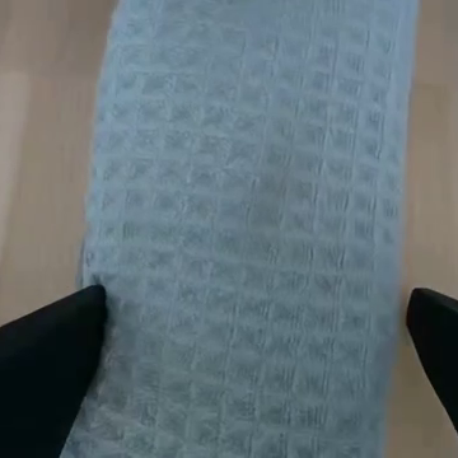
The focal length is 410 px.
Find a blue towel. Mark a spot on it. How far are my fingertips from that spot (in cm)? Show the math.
Where the fingertips would meet: at (260, 305), depth ≈ 11.0 cm
Blue towel: at (242, 252), depth ≈ 10.1 cm
Forward = object depth - fingertip depth = 10.1 - 11.0 = -0.9 cm
Right of the fingertips ≈ -0.5 cm
Down from the fingertips ≈ -1.4 cm
Straight-line distance = √(forward² + right² + down²) = √((-0.9)² + (-0.5)² + (-1.4)²) = 1.7 cm
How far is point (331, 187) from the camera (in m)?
0.104
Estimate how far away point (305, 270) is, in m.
0.101
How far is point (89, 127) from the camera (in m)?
0.121
